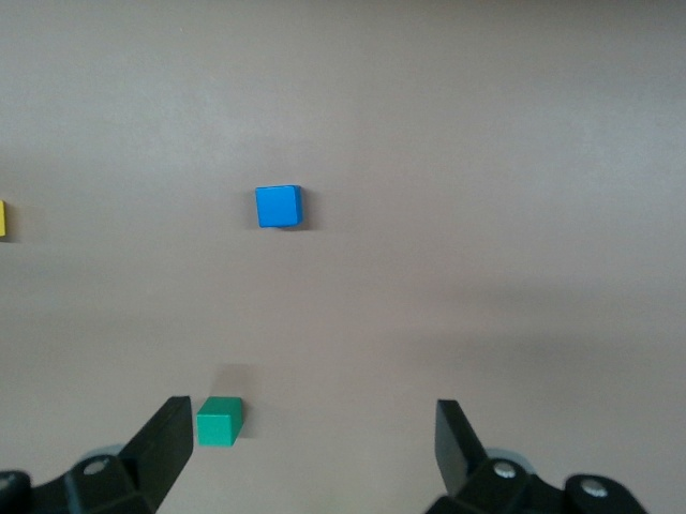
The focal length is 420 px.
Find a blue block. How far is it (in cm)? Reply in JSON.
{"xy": [279, 206], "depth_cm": 51.0}
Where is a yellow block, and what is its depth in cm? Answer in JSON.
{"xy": [1, 218], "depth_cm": 57.5}
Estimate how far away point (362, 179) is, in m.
0.552
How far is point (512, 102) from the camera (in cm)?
52.7
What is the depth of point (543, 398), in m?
0.597
